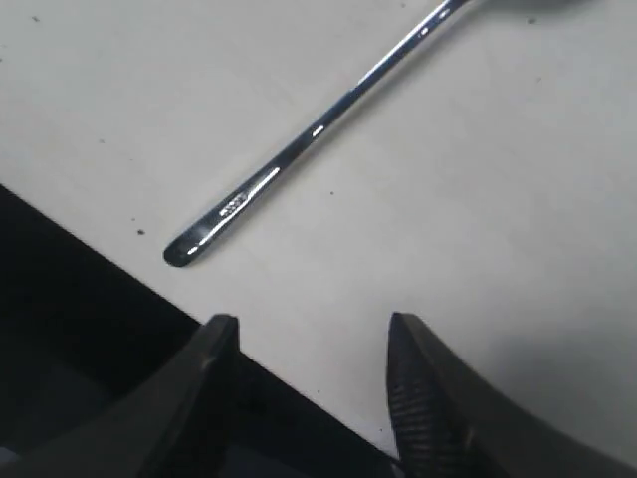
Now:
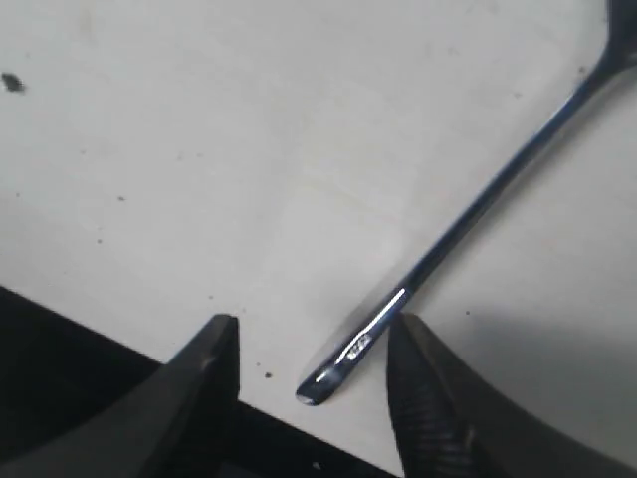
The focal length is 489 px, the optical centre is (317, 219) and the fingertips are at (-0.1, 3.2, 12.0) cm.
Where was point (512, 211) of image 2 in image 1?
[381, 106]
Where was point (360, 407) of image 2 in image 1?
[223, 276]
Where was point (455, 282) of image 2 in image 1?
[325, 164]
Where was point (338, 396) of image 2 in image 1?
[204, 261]
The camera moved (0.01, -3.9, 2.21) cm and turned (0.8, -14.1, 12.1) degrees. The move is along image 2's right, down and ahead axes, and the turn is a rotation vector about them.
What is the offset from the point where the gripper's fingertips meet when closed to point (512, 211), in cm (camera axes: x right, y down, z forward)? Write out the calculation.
Same point in image 1: (381, 106)
Lens distortion: small
With the camera's turn undone = (381, 106) rotated by (-0.8, 14.1, -12.1) degrees = (482, 82)
Disparity in y = 82 − 211 = -129 px
Pixels from centre = 82 − 219 = -137 px
Depth = (focal length × move down − pixels from centre × move ahead) / disparity = (489 × (-3.9) − (-137) × 2.21) / (-129) = (-1907.1 − (-302.77)) / (-129) = -1604.33 / (-129) = 12.4 cm
Right of the camera = (x − centre x) × depth / focal length = (512 − 317) × 12.4 / 489 = 4.9 cm
Down from the camera = (y − centre y) × depth / focal length = (211 − 219) × 12.4 / 489 = -0.2 cm
From the fingertips = (right, down, depth) − fingertips = (4.9, -0.2, 12.4) − (-0.1, 3.2, 12.0) = (5.0, -3.4, 0.4) cm
If I closed now, would that point be between the fingertips? no
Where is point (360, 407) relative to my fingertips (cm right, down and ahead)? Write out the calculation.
Same point in image 1: (223, 276)
Lens distortion: small
With the camera's turn undone = (223, 276) rotated by (-0.8, 14.1, -12.1) degrees = (358, 288)
Disparity in y = 288 − 407 = -119 px
Pixels from centre = 288 − 219 = 69 px
Depth = (focal length × move down − pixels from centre × move ahead) / disparity = (489 × (-3.9) − 69 × 2.21) / (-119) = (-1907.1 − 152.49) / (-119) = -2059.59 / (-119) = 17.3 cm
Right of the camera = (x − centre x) × depth / focal length = (360 − 317) × 17.3 / 489 = 1.5 cm
Down from the camera = (y − centre y) × depth / focal length = (407 − 219) × 17.3 / 489 = 6.7 cm
From the fingertips = (right, down, depth) − fingertips = (1.5, 6.7, 17.3) − (-0.1, 3.2, 12.0) = (1.6, 3.5, 5.3) cm
If I closed now, would that point be between the fingertips? no
